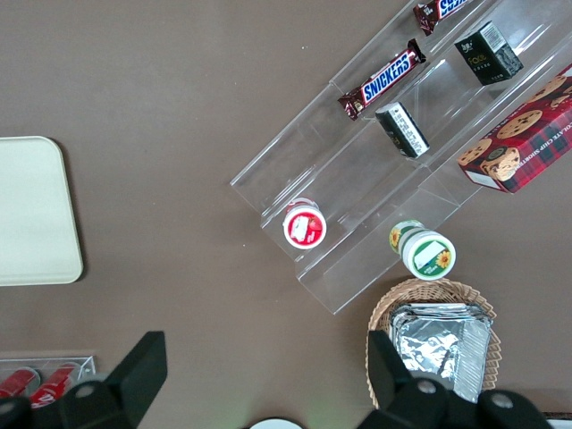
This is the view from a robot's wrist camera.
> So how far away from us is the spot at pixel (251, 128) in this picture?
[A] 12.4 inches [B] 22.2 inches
[B] 22.2 inches
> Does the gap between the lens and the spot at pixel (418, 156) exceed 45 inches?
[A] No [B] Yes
[A] No
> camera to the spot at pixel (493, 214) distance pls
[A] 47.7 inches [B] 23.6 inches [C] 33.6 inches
[B] 23.6 inches
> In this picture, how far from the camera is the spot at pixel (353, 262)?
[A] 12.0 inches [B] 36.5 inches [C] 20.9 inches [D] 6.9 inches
[C] 20.9 inches
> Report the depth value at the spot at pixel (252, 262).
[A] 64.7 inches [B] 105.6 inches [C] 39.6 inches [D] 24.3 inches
[D] 24.3 inches
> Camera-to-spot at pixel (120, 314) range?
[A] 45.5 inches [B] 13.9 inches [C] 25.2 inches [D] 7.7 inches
[C] 25.2 inches
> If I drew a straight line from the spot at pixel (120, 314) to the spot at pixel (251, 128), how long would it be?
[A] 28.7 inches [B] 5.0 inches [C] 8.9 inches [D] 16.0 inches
[D] 16.0 inches
